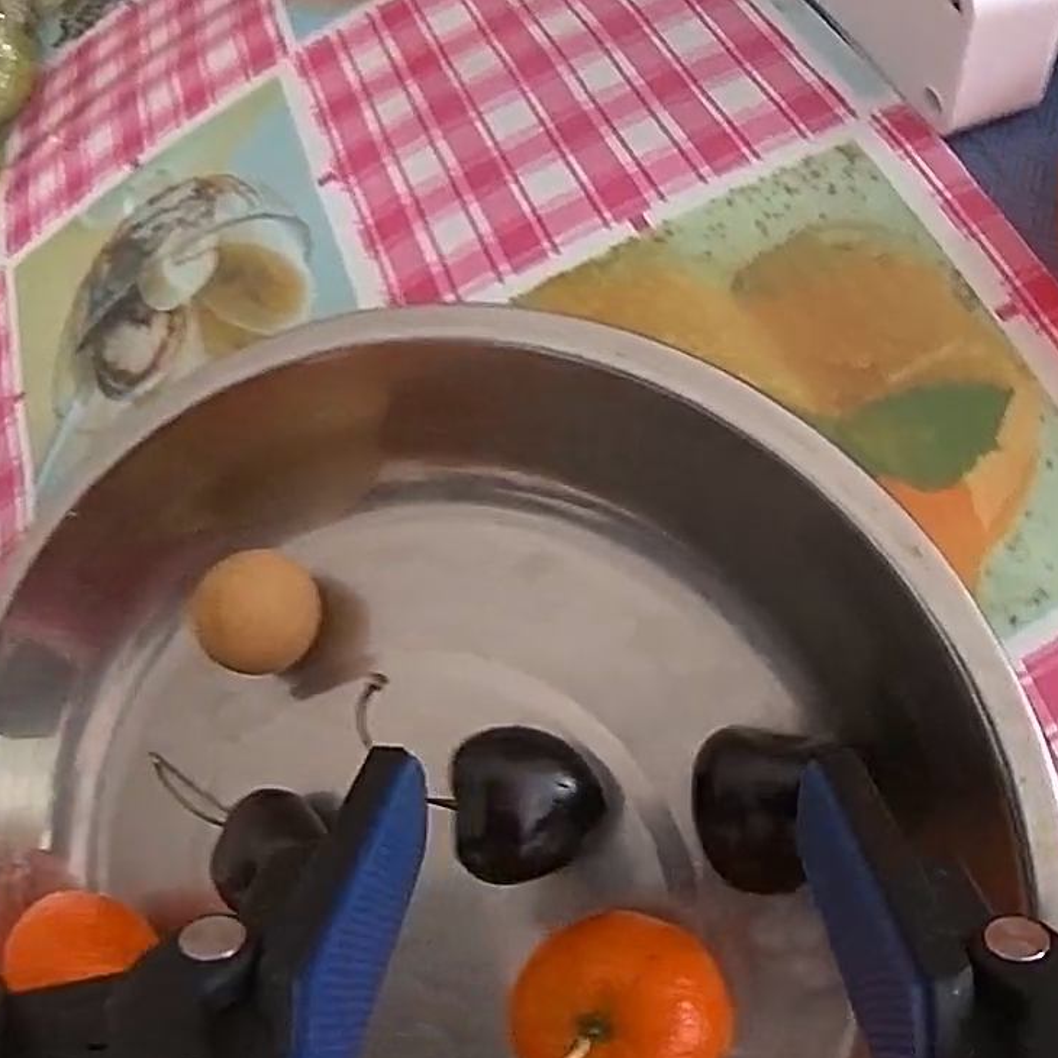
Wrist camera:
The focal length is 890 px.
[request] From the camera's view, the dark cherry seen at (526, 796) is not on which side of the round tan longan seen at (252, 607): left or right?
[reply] Left
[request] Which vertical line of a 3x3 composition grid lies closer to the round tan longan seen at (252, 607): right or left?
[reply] Left
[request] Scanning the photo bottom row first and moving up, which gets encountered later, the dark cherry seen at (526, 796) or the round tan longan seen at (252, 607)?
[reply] The round tan longan
